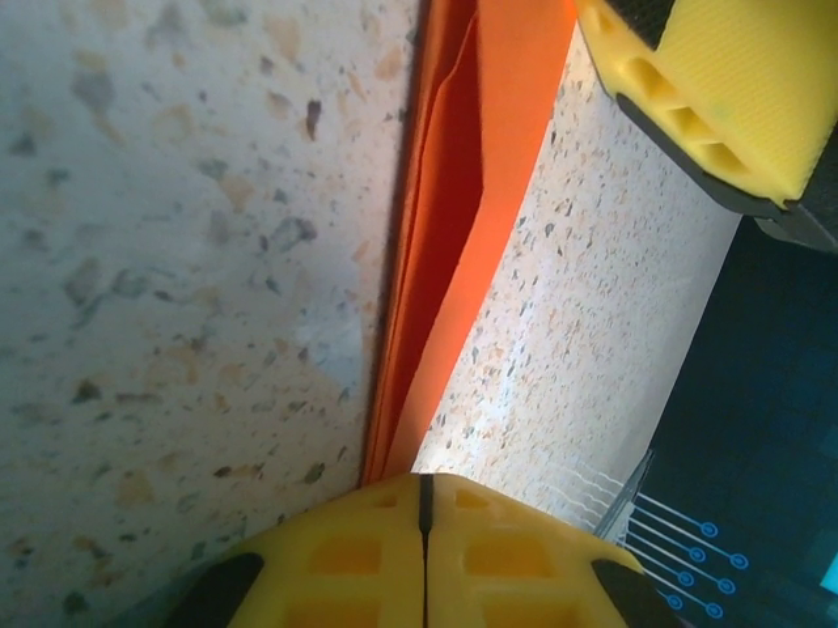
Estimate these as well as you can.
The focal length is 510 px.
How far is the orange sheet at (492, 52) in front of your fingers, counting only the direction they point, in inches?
0.4 inches

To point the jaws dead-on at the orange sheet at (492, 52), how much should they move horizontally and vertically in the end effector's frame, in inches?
right 0.3 inches, up 2.9 inches

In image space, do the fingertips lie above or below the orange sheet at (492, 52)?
below

